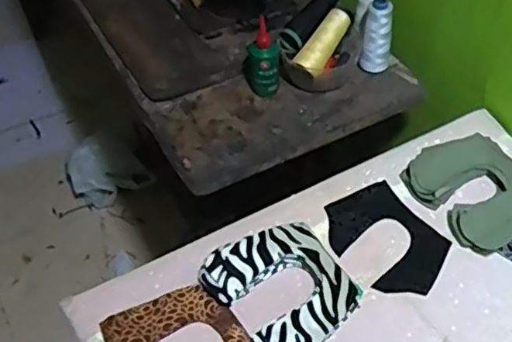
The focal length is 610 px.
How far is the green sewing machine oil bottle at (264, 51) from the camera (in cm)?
87.4
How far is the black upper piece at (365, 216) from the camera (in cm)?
75.2
